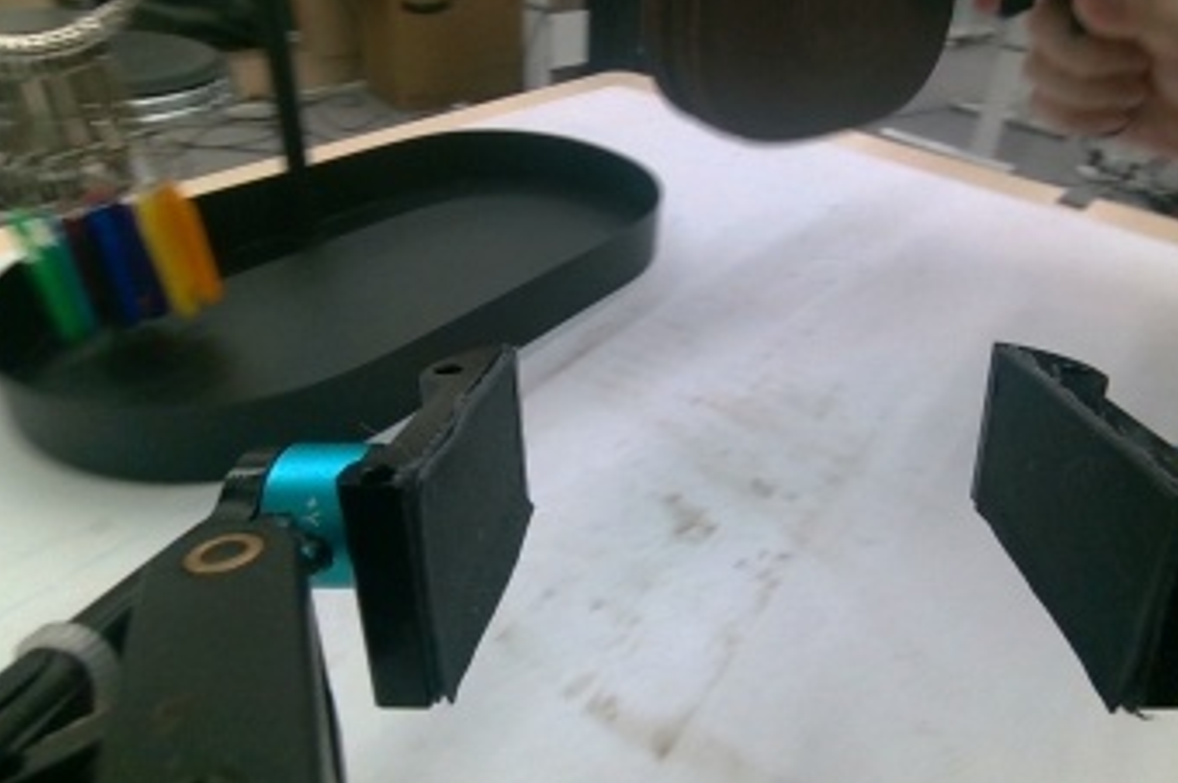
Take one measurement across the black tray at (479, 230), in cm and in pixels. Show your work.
True span ~ 28.2 cm
Opposite edges: (1, 395), (652, 213)
Span in the image = sqrt((652 - 1)**2 + (395 - 213)**2) = 676 px
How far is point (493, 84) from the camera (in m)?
2.530
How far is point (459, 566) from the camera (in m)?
0.082
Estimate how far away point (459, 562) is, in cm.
8.2
